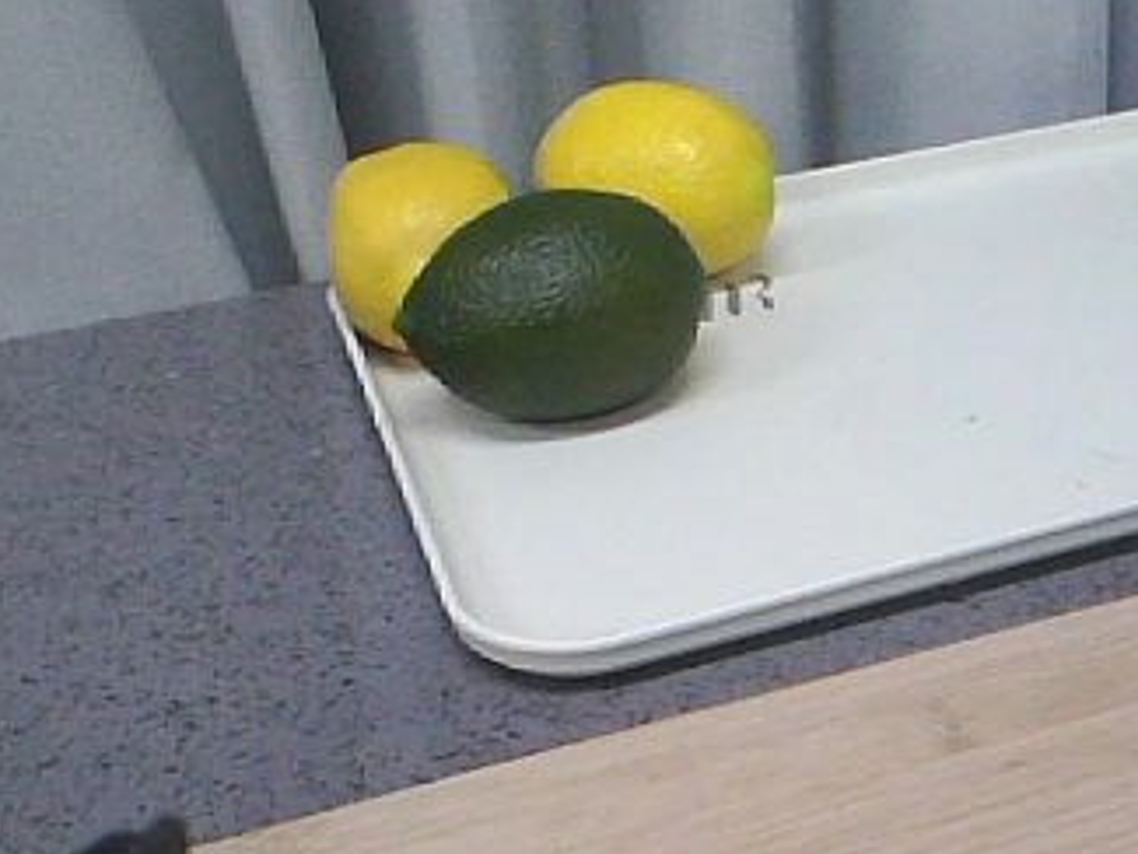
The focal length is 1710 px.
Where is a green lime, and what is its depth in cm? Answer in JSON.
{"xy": [554, 309], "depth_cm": 46.2}
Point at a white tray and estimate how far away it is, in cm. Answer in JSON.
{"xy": [1031, 344], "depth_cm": 52.5}
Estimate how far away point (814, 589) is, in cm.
39.8
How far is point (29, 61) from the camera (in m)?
0.546
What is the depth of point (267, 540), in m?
0.459
